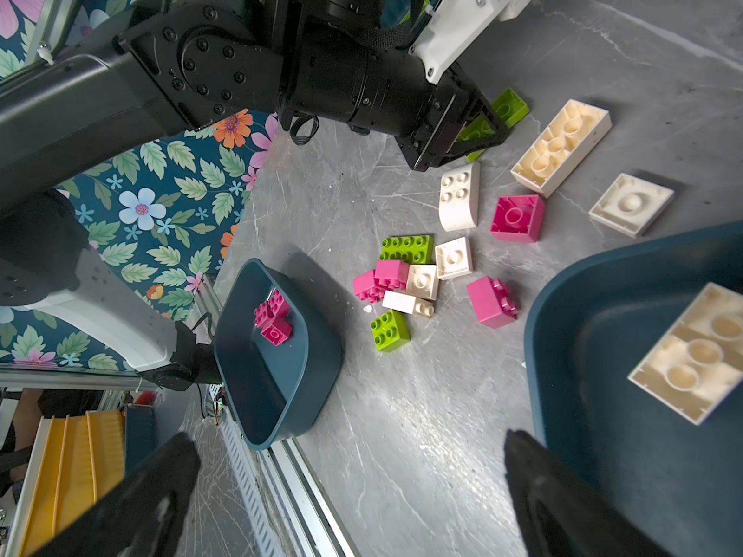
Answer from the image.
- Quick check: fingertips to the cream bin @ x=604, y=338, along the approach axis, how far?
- 105 mm
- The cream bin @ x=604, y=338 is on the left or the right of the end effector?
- Right
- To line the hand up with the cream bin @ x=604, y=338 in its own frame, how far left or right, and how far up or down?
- Right by 176 mm; down by 47 mm
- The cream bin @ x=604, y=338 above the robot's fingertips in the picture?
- Yes
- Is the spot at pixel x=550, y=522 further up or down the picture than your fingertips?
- Down
